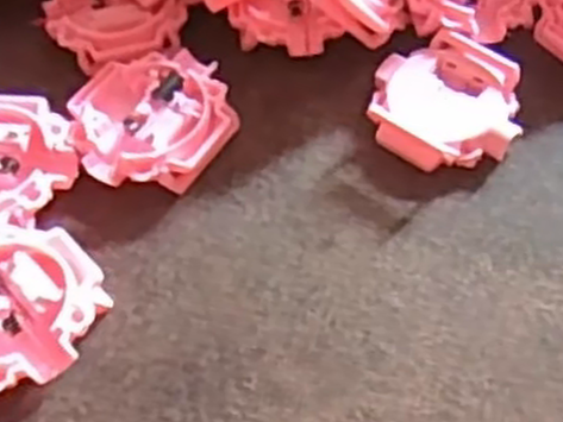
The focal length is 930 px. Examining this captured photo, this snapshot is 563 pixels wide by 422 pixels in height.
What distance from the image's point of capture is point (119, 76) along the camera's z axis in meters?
0.350

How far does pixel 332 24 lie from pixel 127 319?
127mm

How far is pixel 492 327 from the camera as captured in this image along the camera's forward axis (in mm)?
294

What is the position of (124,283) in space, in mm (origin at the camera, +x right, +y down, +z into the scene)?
(-49, 23, 320)

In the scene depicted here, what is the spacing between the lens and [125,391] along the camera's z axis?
0.989 ft

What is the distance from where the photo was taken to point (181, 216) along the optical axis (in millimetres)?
330

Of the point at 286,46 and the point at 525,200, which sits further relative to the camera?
the point at 286,46

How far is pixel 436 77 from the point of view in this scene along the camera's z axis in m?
0.333

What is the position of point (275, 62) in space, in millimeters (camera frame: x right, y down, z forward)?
(-1, -56, 357)

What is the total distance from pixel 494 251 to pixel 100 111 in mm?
146

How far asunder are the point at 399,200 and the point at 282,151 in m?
0.047

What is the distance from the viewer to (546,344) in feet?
0.945

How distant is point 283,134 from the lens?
343 millimetres

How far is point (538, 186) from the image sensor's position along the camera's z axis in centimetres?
31.6

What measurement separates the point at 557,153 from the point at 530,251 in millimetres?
42

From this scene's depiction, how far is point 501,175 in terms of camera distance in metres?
0.321

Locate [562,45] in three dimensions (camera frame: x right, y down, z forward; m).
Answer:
(0.105, -0.063, 0.336)

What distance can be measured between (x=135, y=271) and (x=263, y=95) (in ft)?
0.261

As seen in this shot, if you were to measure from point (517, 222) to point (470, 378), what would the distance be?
58 mm
